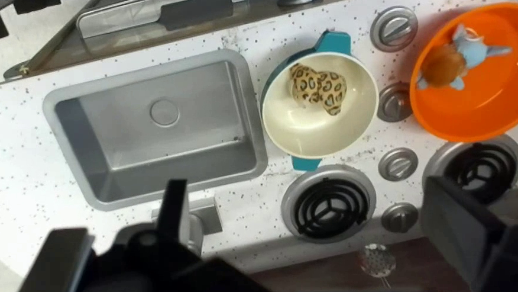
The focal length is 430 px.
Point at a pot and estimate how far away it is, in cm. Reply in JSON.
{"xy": [311, 138], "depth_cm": 47.6}
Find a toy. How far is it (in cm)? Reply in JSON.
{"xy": [321, 87], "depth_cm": 45.0}
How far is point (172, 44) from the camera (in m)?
0.493
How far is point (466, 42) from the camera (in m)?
0.439
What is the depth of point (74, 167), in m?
0.563
